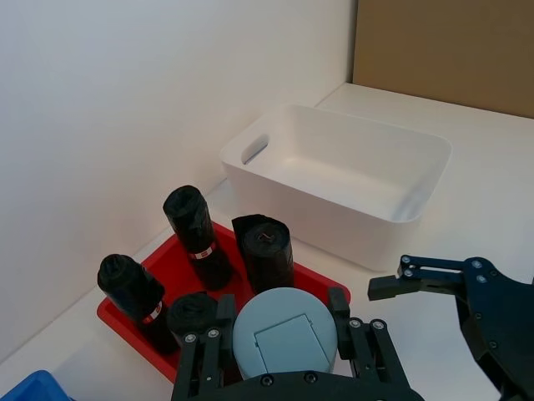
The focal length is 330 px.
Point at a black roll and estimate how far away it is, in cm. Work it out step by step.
Position in the image: (262, 237)
Opposite edges: (242, 256), (290, 246)
Apparent size = √((290 − 242)² + (256 − 246)²) = 49 px
Real size ≈ 4.6 cm
Depth = focal length × real size ÷ apparent size = 330 × 4.6 ÷ 49 = 31.0 cm
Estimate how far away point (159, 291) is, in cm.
33.4
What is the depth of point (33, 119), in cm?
34.7
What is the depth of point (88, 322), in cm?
44.6
